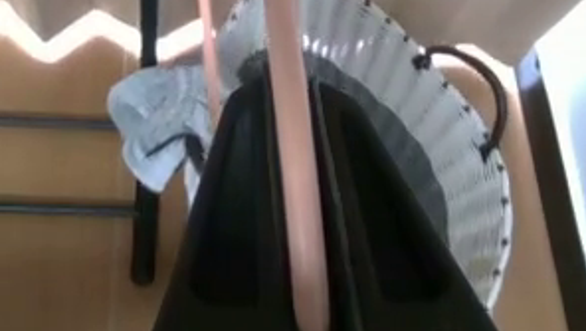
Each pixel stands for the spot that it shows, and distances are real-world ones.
I'd like to know the distance between pixel 10,272 and pixel 573,38. A rough figure will do. -> Looks like 100 centimeters.
Depth to pixel 90,129, please. A rough figure will do. -> Pixel 90,129 sits about 106 centimeters away.
Depth of pixel 137,209 from the viewer? A rough figure will do. -> Roughly 103 centimeters from the viewpoint.
How much further from the camera does pixel 573,38 appear to be than pixel 10,272? A rough figure will do. -> Estimated 16 centimeters.
Camera-to-pixel 20,145 range? A rough figure will do. -> I'd say 104 centimeters.
